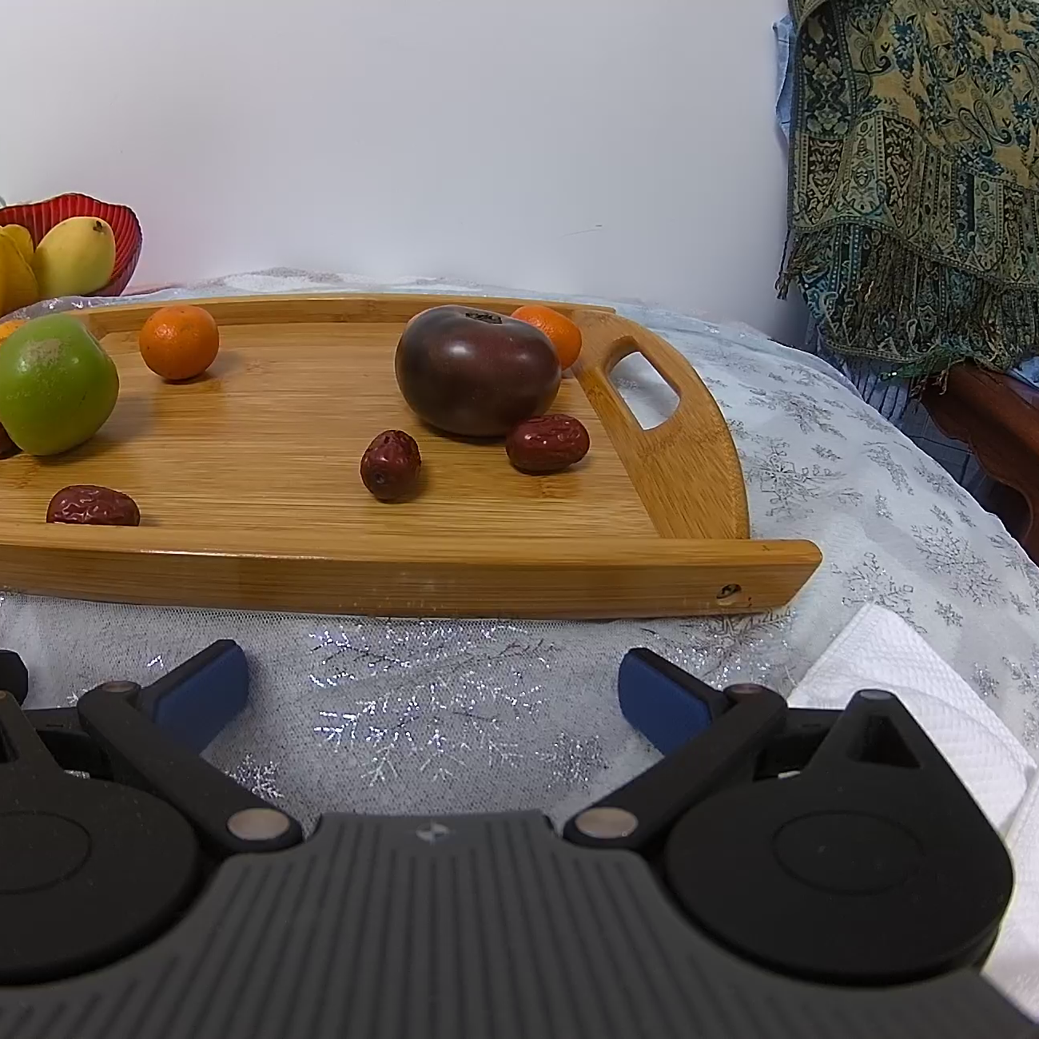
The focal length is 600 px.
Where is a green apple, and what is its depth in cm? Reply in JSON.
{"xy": [53, 384], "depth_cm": 18.9}
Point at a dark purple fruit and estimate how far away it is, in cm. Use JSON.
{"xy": [475, 373], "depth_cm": 21.2}
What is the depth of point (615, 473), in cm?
22.2
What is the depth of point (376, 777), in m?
0.129
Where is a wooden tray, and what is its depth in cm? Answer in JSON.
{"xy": [240, 463], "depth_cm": 21.8}
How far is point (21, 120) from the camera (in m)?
0.497
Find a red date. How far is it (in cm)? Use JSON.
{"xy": [84, 503], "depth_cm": 16.3}
